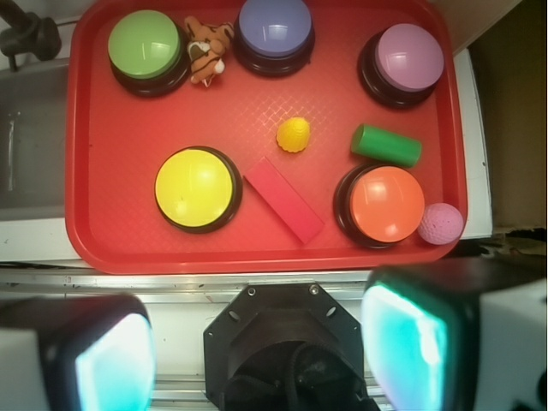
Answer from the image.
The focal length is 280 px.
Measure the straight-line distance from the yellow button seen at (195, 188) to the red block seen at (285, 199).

The distance from the yellow button seen at (195, 188) to the red block seen at (285, 199) is 8.6 cm.

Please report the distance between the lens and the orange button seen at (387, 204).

The orange button seen at (387, 204) lies at roughly 25.7 cm from the camera.

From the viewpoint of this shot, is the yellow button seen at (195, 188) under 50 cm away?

yes

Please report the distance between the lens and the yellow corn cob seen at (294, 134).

Looking through the camera, the yellow corn cob seen at (294, 134) is about 27.0 cm away.

